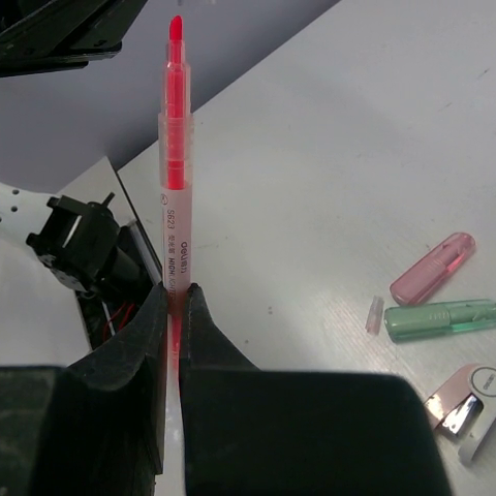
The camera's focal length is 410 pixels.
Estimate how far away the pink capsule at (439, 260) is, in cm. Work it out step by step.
Real size ≈ 8.9 cm
Edges: (398, 303), (467, 233)
Size in the image = √((467 − 398)² + (303 − 233)²) = 98 px
Distance = focal length × real size ÷ size in the image = 410 × 8.9 ÷ 98 = 37.2 cm
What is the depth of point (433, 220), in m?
0.386
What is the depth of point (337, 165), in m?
0.476
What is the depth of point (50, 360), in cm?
53.2
